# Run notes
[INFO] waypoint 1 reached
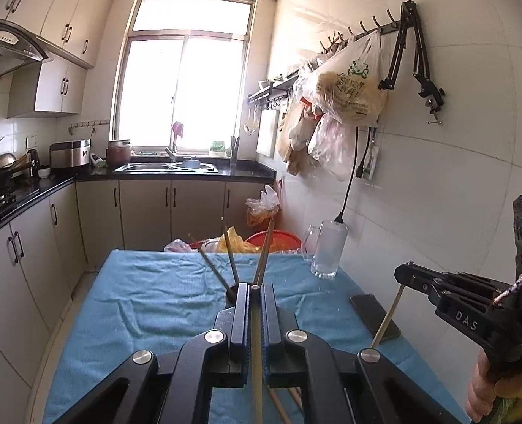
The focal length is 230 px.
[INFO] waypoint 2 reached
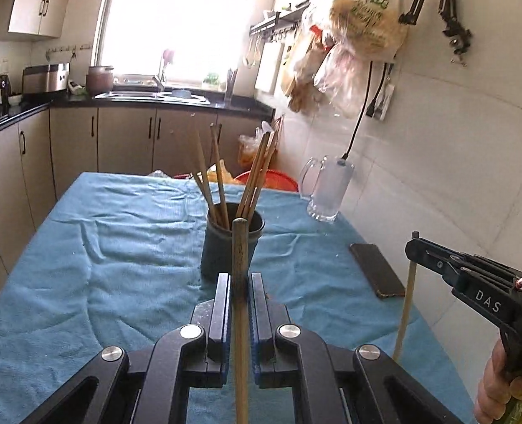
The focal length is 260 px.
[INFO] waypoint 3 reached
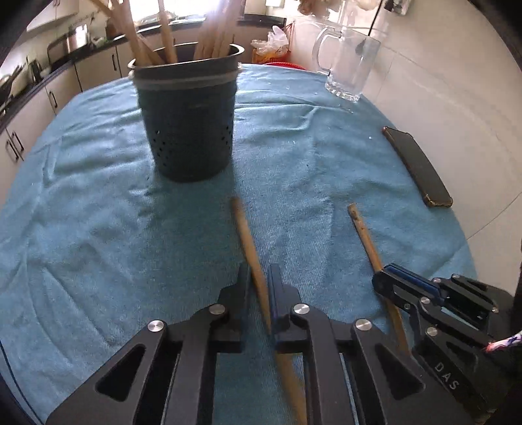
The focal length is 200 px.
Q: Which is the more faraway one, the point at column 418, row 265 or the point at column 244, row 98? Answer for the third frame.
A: The point at column 244, row 98
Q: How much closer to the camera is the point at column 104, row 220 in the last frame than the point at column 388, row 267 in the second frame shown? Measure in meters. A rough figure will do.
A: 0.4 m
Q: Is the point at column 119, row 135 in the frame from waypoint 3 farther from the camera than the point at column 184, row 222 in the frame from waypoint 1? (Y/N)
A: N
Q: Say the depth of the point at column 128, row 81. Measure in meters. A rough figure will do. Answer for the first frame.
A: 1.6 m
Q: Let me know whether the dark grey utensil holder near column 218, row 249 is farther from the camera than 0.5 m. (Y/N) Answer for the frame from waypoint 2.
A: N
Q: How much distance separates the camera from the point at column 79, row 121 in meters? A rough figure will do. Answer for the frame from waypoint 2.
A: 1.2 m
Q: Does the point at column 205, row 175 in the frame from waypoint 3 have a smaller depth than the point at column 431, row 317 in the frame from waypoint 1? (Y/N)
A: Y
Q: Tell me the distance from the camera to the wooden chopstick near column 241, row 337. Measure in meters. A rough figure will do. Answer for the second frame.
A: 0.1 m
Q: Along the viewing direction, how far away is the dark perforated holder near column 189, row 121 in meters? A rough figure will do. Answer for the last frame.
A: 0.1 m
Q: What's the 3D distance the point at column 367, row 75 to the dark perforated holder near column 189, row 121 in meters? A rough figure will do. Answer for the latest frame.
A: 0.4 m
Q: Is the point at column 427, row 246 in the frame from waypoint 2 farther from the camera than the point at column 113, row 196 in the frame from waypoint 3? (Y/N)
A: Y
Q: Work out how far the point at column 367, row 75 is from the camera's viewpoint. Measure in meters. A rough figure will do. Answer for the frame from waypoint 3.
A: 0.3 m
